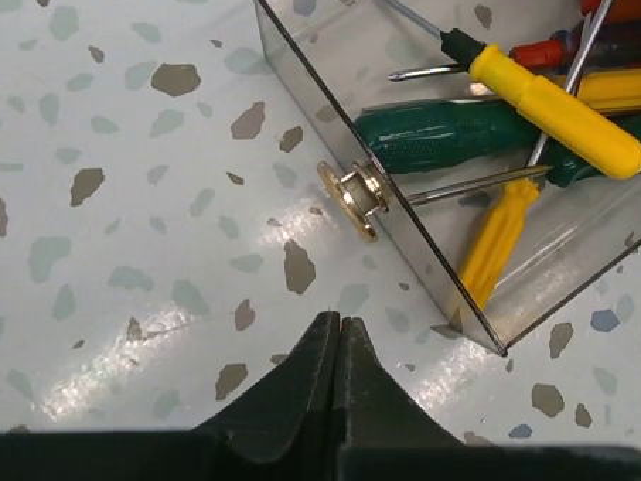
Which is more close to camera, pixel (338, 430) or pixel (396, 139)? Use a full sentence. In the comparison between pixel (338, 430) and pixel (396, 139), the closer to the camera is pixel (338, 430).
Estimate depth: pixel (67, 367). Use a full sentence. The camera is separated from pixel (67, 367) by 24.9 centimetres.
From the camera, how far is pixel (186, 289)? Use a full sentence. Along the camera's viewing axis, pixel (186, 289) is 25.4 centimetres out.
Estimate the camera's range to pixel (327, 142). Use a full sentence. The distance between the lens and pixel (327, 142) is 25.7 centimetres.
